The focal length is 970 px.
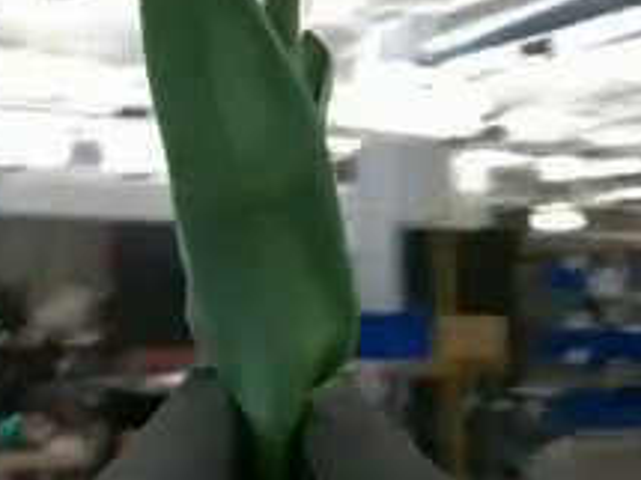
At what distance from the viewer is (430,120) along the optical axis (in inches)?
213.38

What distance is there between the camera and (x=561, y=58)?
5491mm

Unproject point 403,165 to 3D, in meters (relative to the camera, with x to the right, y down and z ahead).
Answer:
(0.423, -0.402, 5.392)

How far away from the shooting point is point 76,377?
3.246 m

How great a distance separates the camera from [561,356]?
4.662 m

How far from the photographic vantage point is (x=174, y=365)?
3.209 metres

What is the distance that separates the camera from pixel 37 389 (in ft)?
10.214

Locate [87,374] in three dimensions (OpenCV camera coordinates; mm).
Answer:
(-806, 464, 3254)

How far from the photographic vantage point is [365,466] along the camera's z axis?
0.081 meters

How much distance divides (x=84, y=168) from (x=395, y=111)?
1699 millimetres

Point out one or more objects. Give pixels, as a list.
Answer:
- long leaf (234, 144)

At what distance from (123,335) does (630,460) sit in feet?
10.696

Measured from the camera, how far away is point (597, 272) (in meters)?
5.056
